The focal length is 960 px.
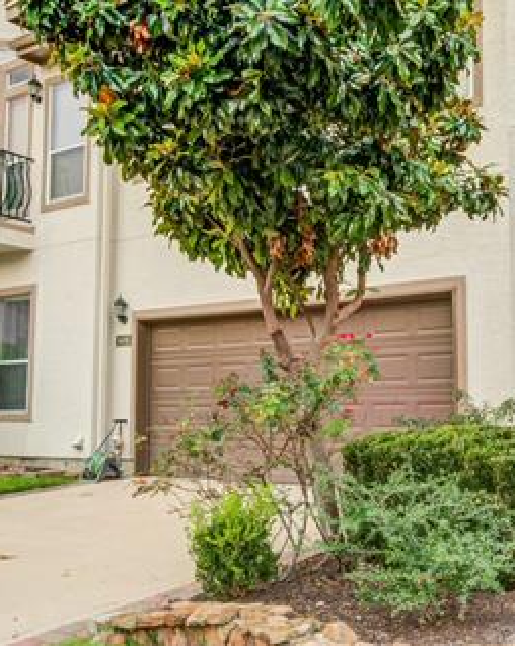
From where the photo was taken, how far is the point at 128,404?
1355 centimetres

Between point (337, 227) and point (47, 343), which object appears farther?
point (47, 343)

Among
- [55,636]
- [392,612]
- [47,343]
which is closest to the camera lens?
[392,612]

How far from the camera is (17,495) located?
12.0 m

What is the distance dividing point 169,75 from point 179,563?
150 inches

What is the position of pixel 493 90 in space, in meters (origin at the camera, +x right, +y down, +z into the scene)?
(2.47, -2.44, 9.70)

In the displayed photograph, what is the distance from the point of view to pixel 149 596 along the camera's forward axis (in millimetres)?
6489

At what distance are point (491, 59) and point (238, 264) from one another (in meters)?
4.92

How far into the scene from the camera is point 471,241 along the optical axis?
9.88 meters

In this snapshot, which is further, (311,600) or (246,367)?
(246,367)

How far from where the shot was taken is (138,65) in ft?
19.0

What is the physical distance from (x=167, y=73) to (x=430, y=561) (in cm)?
294

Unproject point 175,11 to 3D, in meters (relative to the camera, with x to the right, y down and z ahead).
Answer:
(-0.46, -1.75, 5.31)

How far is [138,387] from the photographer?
1346 cm

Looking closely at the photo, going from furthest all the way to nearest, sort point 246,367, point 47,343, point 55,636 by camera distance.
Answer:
point 47,343
point 246,367
point 55,636

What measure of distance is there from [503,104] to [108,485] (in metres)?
6.71

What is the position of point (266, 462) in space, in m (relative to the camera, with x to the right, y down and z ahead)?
(0.07, 0.79, 5.77)

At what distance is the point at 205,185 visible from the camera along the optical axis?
5.68m

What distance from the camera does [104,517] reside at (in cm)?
999

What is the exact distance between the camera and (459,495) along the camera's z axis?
16.6 ft

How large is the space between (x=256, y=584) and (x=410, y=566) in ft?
3.68

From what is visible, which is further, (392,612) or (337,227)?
(337,227)

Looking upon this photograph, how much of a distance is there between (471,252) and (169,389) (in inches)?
198
